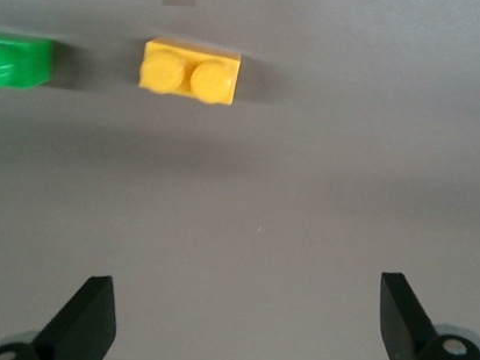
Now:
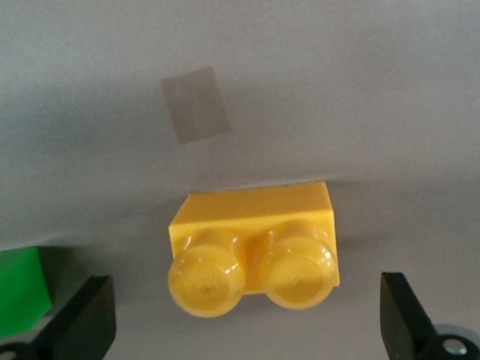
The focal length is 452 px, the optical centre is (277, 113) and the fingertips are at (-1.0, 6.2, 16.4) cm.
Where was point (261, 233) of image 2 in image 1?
[198, 61]
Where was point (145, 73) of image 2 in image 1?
out of view
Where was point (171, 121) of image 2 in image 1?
out of view
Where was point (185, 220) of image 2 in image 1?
[157, 42]
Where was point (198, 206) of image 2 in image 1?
[165, 41]
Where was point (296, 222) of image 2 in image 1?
[218, 60]
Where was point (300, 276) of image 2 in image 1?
[211, 79]
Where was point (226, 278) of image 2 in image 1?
[173, 71]
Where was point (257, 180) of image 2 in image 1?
[202, 41]
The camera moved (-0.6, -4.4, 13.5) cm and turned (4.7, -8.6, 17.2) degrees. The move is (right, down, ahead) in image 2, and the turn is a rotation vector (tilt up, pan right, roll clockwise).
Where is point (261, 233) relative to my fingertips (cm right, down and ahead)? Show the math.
Same point in image 1: (198, 61)
Lens distortion: small
Corrected for the turn = (198, 61) rotated by (-4.7, 8.6, -17.2) degrees = (260, 113)
Parallax in y = 113 − 233 = -120 px
Pixels from centre = 113 − 113 = 0 px
Depth = (focal length × move down − pixels from centre × move ahead) ÷ parallax = (452 × (-4.4) − 0 × 13.5) ÷ (-120) = (-1988.8 − 0) ÷ (-120) = -1988.8 ÷ (-120) = 16.6 cm
Right of the camera = (x − centre x) × depth ÷ focal length = (261 − 277) × 16.6 ÷ 452 = -0.6 cm
Down from the camera = (y − centre y) × depth ÷ focal length = (233 − 113) × 16.6 ÷ 452 = 4.4 cm
Offset = (right, down, depth) − fingertips = (-0.6, 4.4, 16.6) − (-1.0, 6.2, 16.4) = (0.4, -1.8, 0.2) cm
Between the fingers? maybe
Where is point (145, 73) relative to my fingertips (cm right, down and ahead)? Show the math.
Same point in image 1: out of view, so can't triangulate
Depth by eye ≈ 19.4 cm
Right of the camera = (x − centre x) × depth ÷ focal length = (145 − 277) × 19.4 ÷ 452 = -5.7 cm
Down from the camera = (y − centre y) × depth ÷ focal length = (73 − 113) × 19.4 ÷ 452 = -1.7 cm
Offset = (right, down, depth) − fingertips = (-5.7, -1.7, 19.4) − (-1.0, 6.2, 16.4) = (-4.7, -7.9, 3.0) cm
Between the fingers? no
